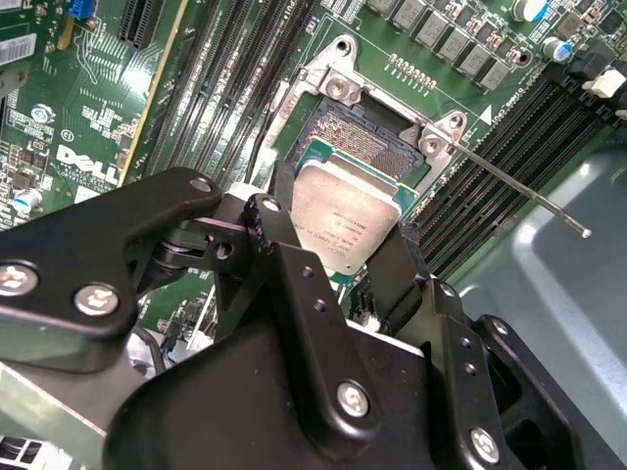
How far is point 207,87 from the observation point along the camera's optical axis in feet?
0.49

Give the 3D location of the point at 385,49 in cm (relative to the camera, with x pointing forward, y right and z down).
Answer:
(14.5, 2.8, -6.9)

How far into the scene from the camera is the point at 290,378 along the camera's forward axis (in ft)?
0.22

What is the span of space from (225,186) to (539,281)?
0.15 metres

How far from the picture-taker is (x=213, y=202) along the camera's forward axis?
10.4cm

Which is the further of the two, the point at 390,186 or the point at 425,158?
the point at 425,158

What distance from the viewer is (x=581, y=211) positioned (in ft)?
0.56

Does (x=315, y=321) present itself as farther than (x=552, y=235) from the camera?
No

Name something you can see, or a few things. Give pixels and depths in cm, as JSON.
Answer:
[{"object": "cpu", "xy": [345, 210], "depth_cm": 14.4}, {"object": "thin locking lever", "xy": [519, 189], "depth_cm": 12.3}]

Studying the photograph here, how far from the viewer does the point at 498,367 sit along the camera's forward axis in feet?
0.34

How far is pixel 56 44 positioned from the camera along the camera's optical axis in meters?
0.13

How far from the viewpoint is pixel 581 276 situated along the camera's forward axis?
158mm

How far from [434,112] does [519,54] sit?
3.6cm

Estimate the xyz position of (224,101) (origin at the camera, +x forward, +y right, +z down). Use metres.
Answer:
(0.154, -0.035, -0.052)

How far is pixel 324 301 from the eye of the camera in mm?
81

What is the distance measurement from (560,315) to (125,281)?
0.533 feet

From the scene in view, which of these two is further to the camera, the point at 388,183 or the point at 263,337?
the point at 388,183

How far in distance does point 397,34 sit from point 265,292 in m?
0.11
